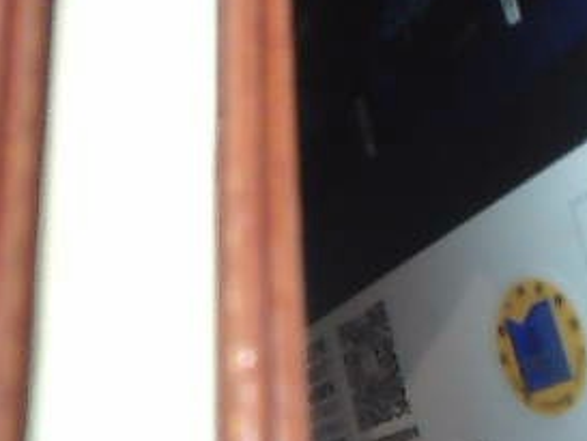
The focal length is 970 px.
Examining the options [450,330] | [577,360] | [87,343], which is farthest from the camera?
[450,330]

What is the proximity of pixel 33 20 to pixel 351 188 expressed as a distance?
7.7 centimetres

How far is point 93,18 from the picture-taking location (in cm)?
8.4

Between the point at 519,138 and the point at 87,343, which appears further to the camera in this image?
the point at 519,138

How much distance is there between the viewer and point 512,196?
0.387 ft

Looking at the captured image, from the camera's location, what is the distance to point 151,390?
0.242 ft

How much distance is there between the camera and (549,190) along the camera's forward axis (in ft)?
0.367

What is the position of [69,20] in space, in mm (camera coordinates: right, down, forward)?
(-19, -17, 84)

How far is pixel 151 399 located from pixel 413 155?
0.236 feet

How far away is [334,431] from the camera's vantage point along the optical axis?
0.165 metres

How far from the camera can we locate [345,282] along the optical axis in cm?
15.8

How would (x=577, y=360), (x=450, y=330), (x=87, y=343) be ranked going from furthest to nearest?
(x=450, y=330) > (x=577, y=360) > (x=87, y=343)

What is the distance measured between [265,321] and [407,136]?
0.067 m

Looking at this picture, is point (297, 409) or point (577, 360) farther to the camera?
point (577, 360)

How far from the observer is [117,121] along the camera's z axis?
8.1 centimetres

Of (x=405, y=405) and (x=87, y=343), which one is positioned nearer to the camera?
(x=87, y=343)

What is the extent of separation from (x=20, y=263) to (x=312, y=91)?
0.094 m

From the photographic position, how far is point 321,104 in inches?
6.30

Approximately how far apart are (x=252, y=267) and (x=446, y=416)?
0.213ft

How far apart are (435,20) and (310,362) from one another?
2.64 inches

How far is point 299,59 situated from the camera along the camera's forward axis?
6.54 inches

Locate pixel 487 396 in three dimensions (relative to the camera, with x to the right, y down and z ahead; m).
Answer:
(0.024, 0.022, 0.125)

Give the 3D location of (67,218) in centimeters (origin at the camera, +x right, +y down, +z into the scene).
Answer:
(-1.8, 0.0, 7.7)
